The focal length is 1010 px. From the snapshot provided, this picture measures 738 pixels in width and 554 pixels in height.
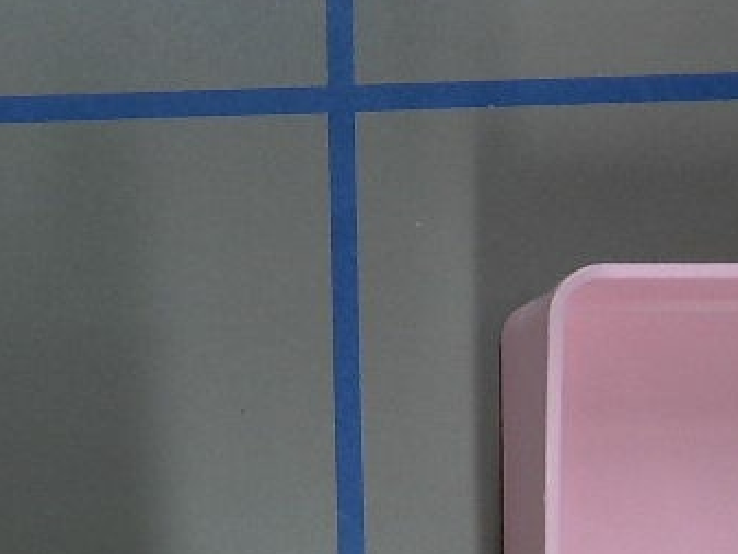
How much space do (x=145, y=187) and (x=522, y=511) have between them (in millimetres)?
179

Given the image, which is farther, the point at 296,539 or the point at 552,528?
the point at 296,539

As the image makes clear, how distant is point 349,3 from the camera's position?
0.389 metres

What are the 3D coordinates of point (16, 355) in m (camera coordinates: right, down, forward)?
(-0.133, 0.030, 0.371)

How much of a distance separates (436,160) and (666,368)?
0.374 ft

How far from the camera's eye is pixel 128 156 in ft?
1.241

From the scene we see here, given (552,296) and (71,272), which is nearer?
(552,296)

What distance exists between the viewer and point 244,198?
38.1 cm

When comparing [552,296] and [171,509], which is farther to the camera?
[171,509]

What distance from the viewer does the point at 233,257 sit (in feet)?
1.247

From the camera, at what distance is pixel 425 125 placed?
38.9 centimetres

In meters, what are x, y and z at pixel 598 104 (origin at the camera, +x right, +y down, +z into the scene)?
(0.085, -0.064, 0.395)

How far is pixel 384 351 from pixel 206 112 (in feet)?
0.369

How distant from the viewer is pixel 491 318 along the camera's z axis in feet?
1.270

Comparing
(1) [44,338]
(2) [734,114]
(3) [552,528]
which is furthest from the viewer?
(2) [734,114]

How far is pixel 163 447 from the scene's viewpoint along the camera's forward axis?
374 mm

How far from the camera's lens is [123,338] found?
37.5 cm

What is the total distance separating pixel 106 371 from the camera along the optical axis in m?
0.374

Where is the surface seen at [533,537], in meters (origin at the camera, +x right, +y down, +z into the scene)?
(0.048, 0.078, 0.306)

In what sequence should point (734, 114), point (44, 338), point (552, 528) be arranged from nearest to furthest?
point (552, 528), point (44, 338), point (734, 114)

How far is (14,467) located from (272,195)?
142 millimetres

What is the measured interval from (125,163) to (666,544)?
246mm

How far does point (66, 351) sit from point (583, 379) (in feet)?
0.634
